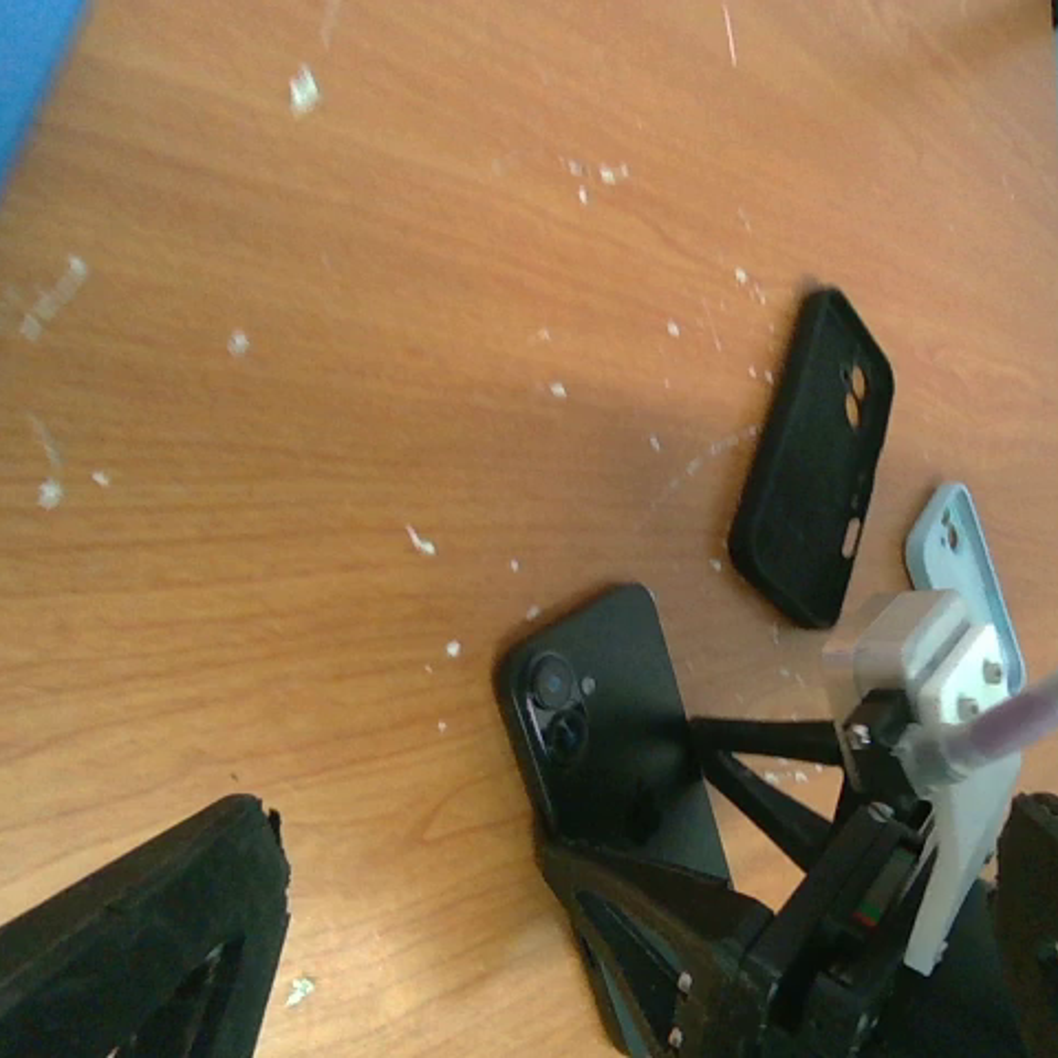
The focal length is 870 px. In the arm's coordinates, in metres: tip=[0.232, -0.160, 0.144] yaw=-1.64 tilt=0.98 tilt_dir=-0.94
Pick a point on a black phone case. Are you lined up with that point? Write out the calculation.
Black phone case: pixel (816, 457)
Spot straight below the gripper: (163, 748)
Offset right in the image ≈ 0.265 m
Offset up in the image ≈ 0.106 m
Image right, in the arm's axes = (cos(yaw), sin(yaw)) = (cos(-1.64), sin(-1.64)) = (-0.069, -0.998)
Image up, in the arm's axes = (-sin(yaw), cos(yaw)) = (0.998, -0.069)
Move = offset right · image right + offset up · image up = 0.265 · (-0.069, -0.998) + 0.106 · (0.998, -0.069) = (0.088, -0.272) m
Goal = tip + move = (0.232, -0.160) + (0.088, -0.272) = (0.320, -0.432) m
Length of the move = √(0.088² + (-0.272)²) = 0.286 m
Lined up (within 0.02 m)? 0.286 ≥ 0.02, so no
